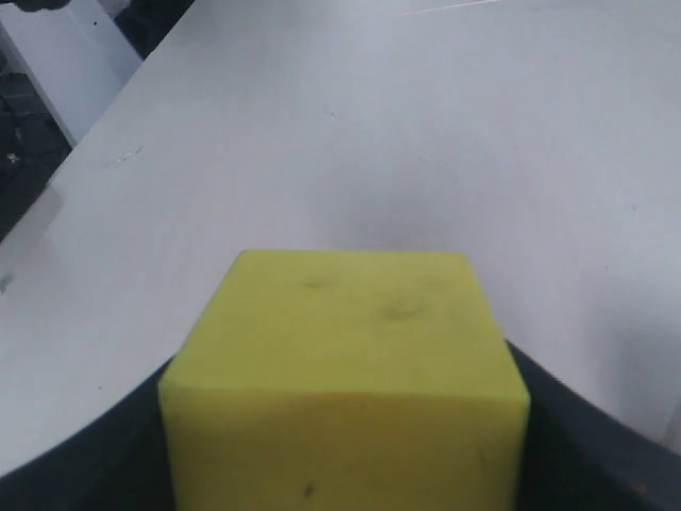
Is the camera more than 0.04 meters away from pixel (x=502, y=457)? yes
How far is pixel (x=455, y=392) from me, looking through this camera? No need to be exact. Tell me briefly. 0.08 meters or so.
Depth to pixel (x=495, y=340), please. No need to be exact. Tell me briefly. Somewhere near 0.09 meters.
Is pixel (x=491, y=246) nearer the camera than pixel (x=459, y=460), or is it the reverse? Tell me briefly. It looks like pixel (x=459, y=460) is nearer.
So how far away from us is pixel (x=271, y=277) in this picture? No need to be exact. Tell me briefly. About 0.12 meters.
